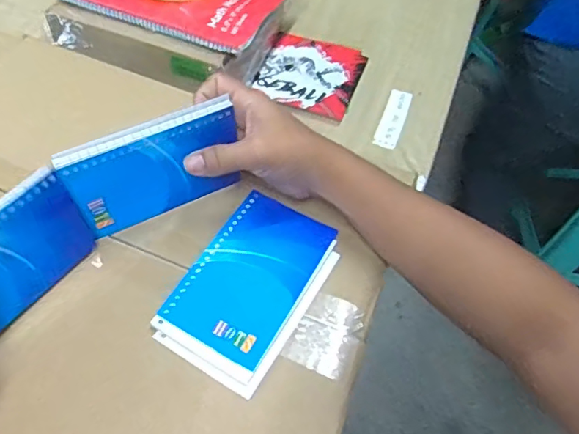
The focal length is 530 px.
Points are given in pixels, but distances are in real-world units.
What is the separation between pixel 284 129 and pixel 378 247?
0.374 feet

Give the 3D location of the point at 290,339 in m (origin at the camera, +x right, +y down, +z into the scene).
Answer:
(0.001, 0.088, 0.380)

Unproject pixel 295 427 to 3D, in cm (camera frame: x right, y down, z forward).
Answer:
(0.4, 13.9, 34.6)

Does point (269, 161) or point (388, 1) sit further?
point (388, 1)

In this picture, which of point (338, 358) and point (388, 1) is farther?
point (388, 1)

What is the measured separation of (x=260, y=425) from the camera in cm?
34.5

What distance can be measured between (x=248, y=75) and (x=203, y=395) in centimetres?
49.1

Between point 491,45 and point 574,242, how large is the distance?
0.770 m

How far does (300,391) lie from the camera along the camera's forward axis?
1.175ft

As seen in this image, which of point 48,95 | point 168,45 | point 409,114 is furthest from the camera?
point 409,114

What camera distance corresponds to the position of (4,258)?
33.9 centimetres

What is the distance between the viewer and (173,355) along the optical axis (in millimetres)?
365

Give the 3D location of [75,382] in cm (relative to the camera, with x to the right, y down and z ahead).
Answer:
(-14.4, 11.1, 35.4)

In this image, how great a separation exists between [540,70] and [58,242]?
3.068 ft

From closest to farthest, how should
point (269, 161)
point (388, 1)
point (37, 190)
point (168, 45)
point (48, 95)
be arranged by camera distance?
point (37, 190)
point (269, 161)
point (48, 95)
point (168, 45)
point (388, 1)

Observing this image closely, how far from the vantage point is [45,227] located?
0.356 m

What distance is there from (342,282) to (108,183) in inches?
7.48

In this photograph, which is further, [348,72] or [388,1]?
[388,1]

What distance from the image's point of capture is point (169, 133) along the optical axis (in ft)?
1.245

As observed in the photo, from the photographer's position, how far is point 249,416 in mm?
347

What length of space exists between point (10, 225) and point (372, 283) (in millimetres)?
256

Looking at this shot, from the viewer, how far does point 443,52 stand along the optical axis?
84.4 cm

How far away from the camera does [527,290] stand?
0.347 metres
